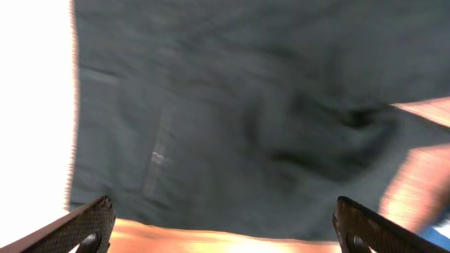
In this wrist-cam shot, is the black fabric at pixel (242, 126) on the left or the right side of the fingers? Return JSON. -> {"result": "right"}
How far does the arm still need to advance before the fingertips are even with the black fabric at pixel (242, 126), in inches? Return JSON. -> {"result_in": 7.7}
